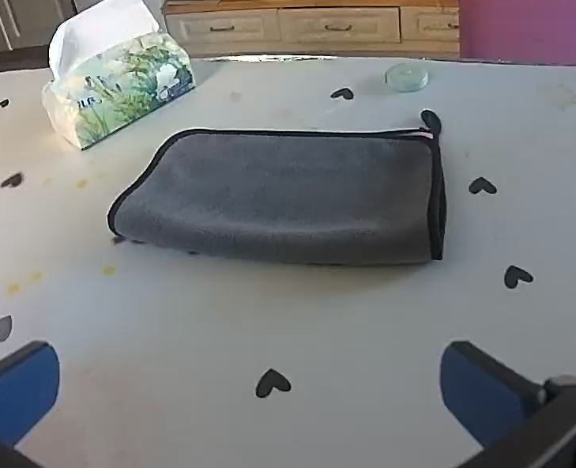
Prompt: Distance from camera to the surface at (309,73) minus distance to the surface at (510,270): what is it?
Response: About 271 mm

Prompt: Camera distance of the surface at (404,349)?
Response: About 421 mm

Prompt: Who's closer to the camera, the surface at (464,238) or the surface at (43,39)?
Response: The surface at (464,238)

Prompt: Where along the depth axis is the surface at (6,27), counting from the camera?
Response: About 2548 mm

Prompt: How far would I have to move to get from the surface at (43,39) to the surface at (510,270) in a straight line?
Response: About 2682 mm

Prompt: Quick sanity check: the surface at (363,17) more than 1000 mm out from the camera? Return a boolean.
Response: True

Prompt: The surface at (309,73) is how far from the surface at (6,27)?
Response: About 2444 mm

